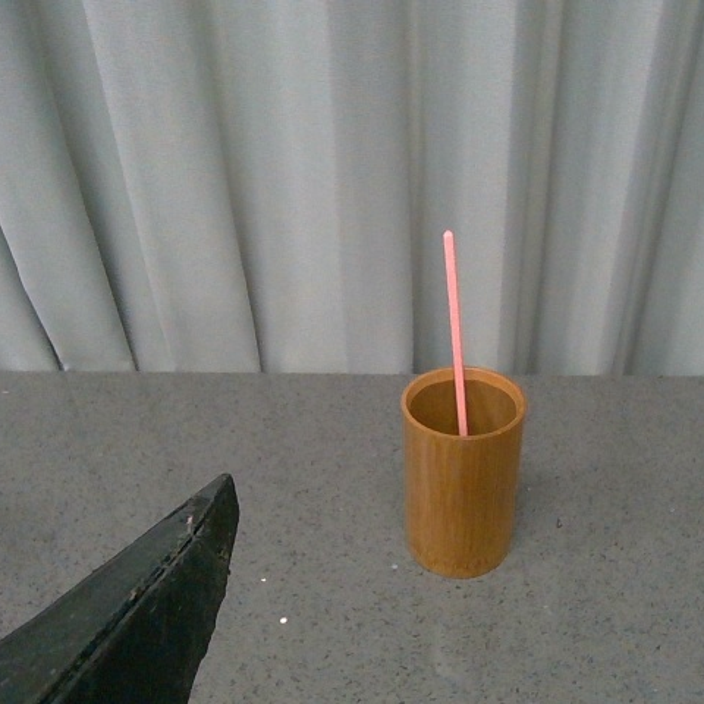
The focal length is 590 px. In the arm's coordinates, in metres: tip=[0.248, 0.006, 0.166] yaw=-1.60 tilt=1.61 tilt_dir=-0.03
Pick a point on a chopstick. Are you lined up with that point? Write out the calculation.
Chopstick: at (453, 327)
Going straight down, the gripper lands: below the picture
Error right in the picture: about 0.012 m
Error up in the picture: about 0.295 m
Picture right, in the arm's axes = (cos(yaw), sin(yaw)) = (cos(-1.60), sin(-1.60)) = (-0.029, -1.000)
Picture up, in the arm's axes = (-sin(yaw), cos(yaw)) = (1.000, -0.029)
Move = error right * picture right + error up * picture up = 0.012 * (-0.029, -1.000) + 0.295 * (1.000, -0.029) = (0.295, -0.021) m
Target = tip + move = (0.248, 0.006) + (0.295, -0.021) = (0.543, -0.015) m
Distance to move = sqrt(0.295^2 + (-0.021)^2) = 0.296 m
Lined up (within 0.02 m)? 0.296 >= 0.02, so no
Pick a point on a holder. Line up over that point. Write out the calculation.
Holder: at (461, 473)
Going straight down, the gripper lands: below the picture
Error right in the picture: about 0.013 m
Error up in the picture: about 0.210 m
Picture right, in the arm's axes = (cos(yaw), sin(yaw)) = (cos(-1.60), sin(-1.60)) = (-0.029, -1.000)
Picture up, in the arm's axes = (-sin(yaw), cos(yaw)) = (1.000, -0.029)
Move = error right * picture right + error up * picture up = 0.013 * (-0.029, -1.000) + 0.210 * (1.000, -0.029) = (0.210, -0.019) m
Target = tip + move = (0.248, 0.006) + (0.210, -0.019) = (0.458, -0.013) m
Distance to move = sqrt(0.210^2 + (-0.019)^2) = 0.211 m
Lined up before moving (within 0.02 m)? 0.211 >= 0.02, so no
